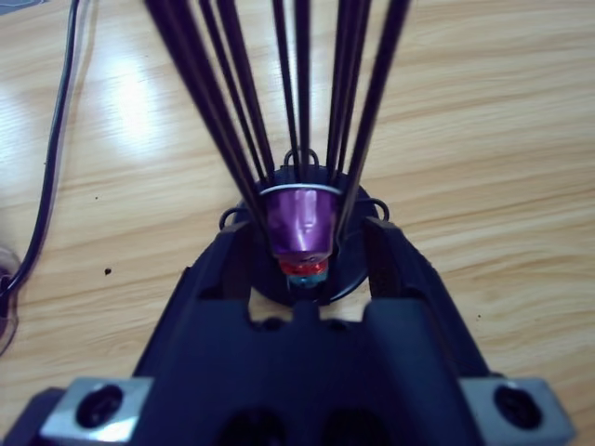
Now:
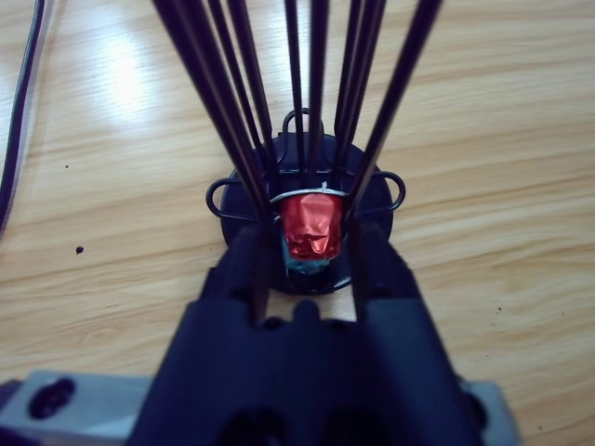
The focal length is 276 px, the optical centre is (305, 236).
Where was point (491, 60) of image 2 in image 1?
[466, 96]
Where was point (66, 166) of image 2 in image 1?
[96, 198]
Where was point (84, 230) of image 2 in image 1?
[111, 254]
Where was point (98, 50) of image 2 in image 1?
[122, 96]
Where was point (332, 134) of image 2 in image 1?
[325, 164]
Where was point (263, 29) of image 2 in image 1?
[264, 75]
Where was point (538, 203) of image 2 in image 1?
[512, 221]
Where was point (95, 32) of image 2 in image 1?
[118, 79]
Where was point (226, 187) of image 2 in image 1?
[236, 214]
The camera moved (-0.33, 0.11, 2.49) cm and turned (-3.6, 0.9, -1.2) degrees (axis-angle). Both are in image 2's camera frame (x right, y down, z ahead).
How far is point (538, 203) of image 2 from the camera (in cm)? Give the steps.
Match in image 1: (512, 221)
Lens distortion: small
Corrected for the turn = (512, 221) rotated by (3.6, -0.9, 1.2) degrees = (507, 208)
Disparity in x = 507 - 538 = -31 px
Pixels from centre = 507 - 305 = 202 px
Depth = (focal length * move right - pixels from centre * move ahead) / disparity = (276 * (-0.33) - 202 * 2.49) / (-31) = (-91.08 - 502.98) / (-31) = -594.06 / (-31) = 19.2 cm
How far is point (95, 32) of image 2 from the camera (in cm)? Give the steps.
Match in image 1: (118, 79)
Lens distortion: too large to triangulate
Estimated depth: about 22.1 cm
